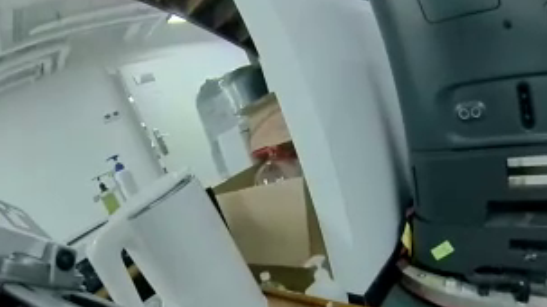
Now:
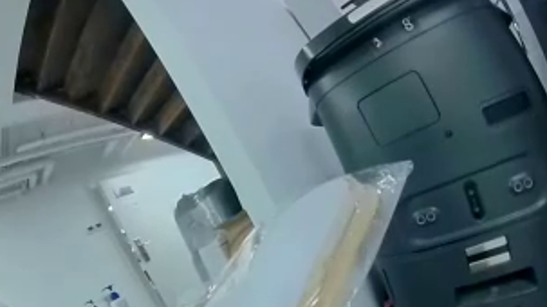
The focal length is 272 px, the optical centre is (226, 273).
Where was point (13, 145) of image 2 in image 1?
[26, 27]
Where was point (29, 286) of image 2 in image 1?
[43, 174]
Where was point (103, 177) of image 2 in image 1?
[123, 63]
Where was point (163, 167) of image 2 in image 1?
[189, 53]
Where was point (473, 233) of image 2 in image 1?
[519, 143]
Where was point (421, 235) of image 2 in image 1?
[461, 132]
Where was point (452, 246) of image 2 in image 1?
[493, 151]
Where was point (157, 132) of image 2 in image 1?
[185, 11]
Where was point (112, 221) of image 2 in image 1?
[132, 112]
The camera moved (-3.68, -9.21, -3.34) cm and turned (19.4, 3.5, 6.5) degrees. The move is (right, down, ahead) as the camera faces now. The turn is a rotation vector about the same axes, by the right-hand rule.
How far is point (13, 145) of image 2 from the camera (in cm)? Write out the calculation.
Match in image 1: (26, 27)
Lens distortion: too large to triangulate
Depth by eye ≈ 211.8 cm
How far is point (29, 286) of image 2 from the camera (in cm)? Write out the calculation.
Match in image 1: (43, 174)
Lens distortion: too large to triangulate
Depth by eye ≈ 257.2 cm
